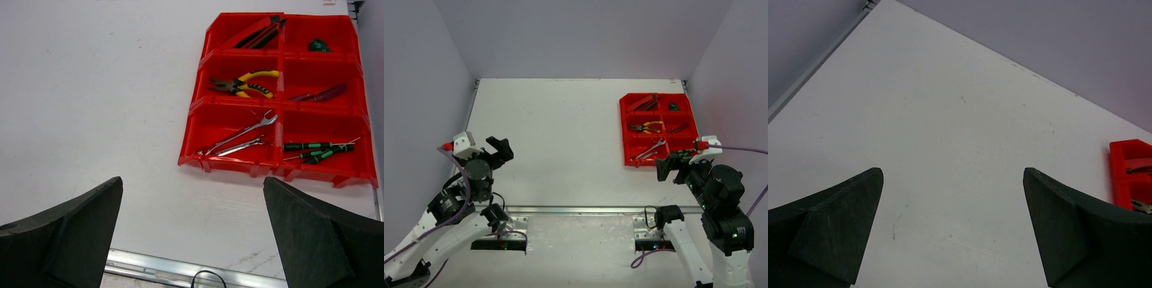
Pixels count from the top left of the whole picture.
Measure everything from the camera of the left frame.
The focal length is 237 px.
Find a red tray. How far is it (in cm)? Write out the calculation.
Location: (240, 165)
Edges: (193, 92), (367, 102)
Span in the image = √((367 - 193)² + (102 - 92)²) = 174 px
Physical span ≈ 34.0 cm
Depth = focal length × physical span / span in the image = 237 × 34.0 / 174 = 46.3 cm
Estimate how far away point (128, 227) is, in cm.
44.0
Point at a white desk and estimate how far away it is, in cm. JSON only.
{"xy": [90, 90], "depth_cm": 58.2}
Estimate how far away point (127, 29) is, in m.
0.66
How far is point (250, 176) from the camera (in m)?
0.45
